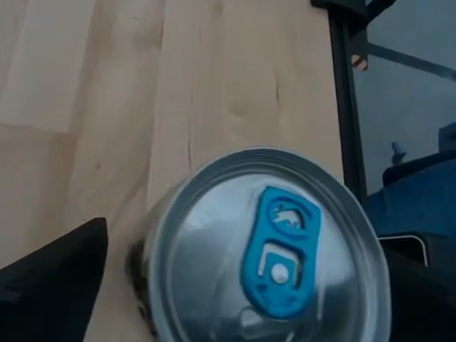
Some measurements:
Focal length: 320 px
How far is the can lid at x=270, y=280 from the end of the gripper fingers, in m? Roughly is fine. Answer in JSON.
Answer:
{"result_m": 0.05}
